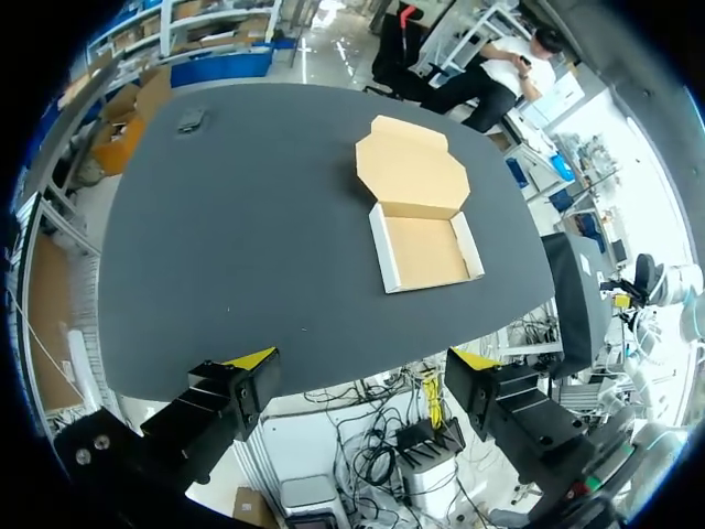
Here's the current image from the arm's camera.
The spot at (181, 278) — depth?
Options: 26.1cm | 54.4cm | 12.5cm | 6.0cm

26.1cm

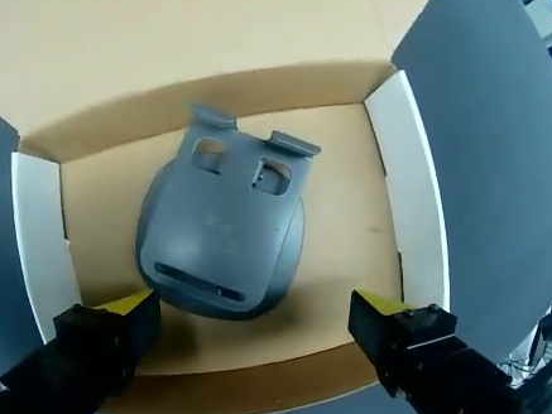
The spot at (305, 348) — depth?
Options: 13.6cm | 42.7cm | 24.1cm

13.6cm

